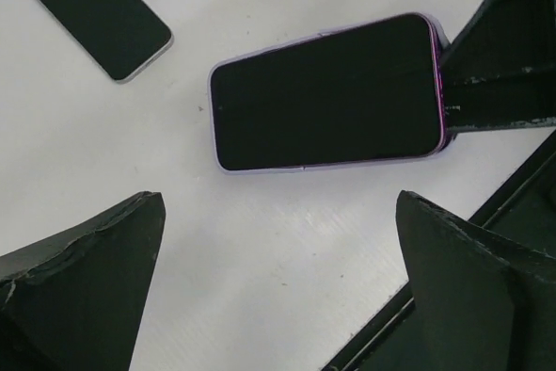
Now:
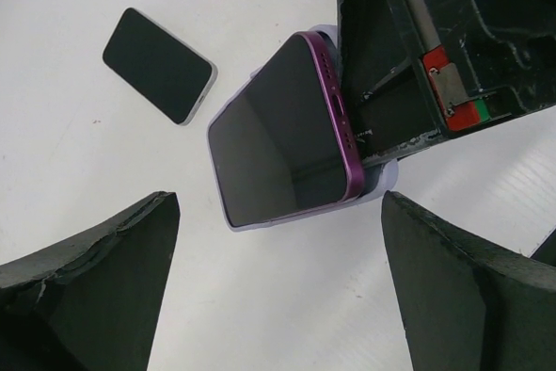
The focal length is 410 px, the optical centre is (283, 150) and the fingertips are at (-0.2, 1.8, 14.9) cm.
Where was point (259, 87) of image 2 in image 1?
[326, 45]
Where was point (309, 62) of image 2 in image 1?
[422, 38]
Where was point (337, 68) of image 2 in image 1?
[443, 52]
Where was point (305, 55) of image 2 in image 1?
[416, 31]
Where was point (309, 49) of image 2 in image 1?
[428, 28]
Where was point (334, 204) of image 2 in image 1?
[409, 157]
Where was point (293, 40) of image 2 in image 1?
[406, 17]
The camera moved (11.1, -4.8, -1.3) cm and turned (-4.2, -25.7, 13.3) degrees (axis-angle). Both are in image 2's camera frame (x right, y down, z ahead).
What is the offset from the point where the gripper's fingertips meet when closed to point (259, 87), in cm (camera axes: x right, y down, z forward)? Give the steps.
In image 1: (326, 45)
Lens distortion: small
Corrected for the turn = (326, 45) rotated by (4.2, 25.7, -13.3) degrees = (501, -39)
Shift in x = 501 - 259 = 242 px
Pixels from centre = 501 - 283 = 218 px
Depth = (focal length × move right - pixels from centre × move ahead) / shift = (410 × 11.1 - 218 × (-1.3)) / 242 = (4551 - (-283.4)) / 242 = 4834.4 / 242 = 20.0 cm
Right of the camera = (x - centre x) × depth / focal length = (259 - 283) × 20.0 / 410 = -1.2 cm
Down from the camera = (y - centre y) × depth / focal length = (87 - 150) × 20.0 / 410 = -3.1 cm
Offset = (right, down, depth) - fingertips = (-1.2, -3.1, 20.0) - (-0.2, 1.8, 14.9) = (-1.0, -4.9, 5.1) cm
Is that point where the fingertips would close? no
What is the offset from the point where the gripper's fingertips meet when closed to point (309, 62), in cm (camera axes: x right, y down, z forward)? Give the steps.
In image 1: (422, 38)
Lens distortion: small
Corrected for the turn = (422, 38) rotated by (4.2, 25.7, -13.3) degrees = (642, -101)
Shift in x = 642 - 309 = 333 px
Pixels from centre = 642 - 283 = 359 px
Depth = (focal length × move right - pixels from centre × move ahead) / shift = (410 × 11.1 - 359 × (-1.3)) / 333 = (4551 - (-466.7)) / 333 = 5017.7 / 333 = 15.1 cm
Right of the camera = (x - centre x) × depth / focal length = (309 - 283) × 15.1 / 410 = 1.0 cm
Down from the camera = (y - centre y) × depth / focal length = (62 - 150) × 15.1 / 410 = -3.2 cm
Offset = (right, down, depth) - fingertips = (1.0, -3.2, 15.1) - (-0.2, 1.8, 14.9) = (1.2, -5.0, 0.2) cm
Is that point where the fingertips would close? no
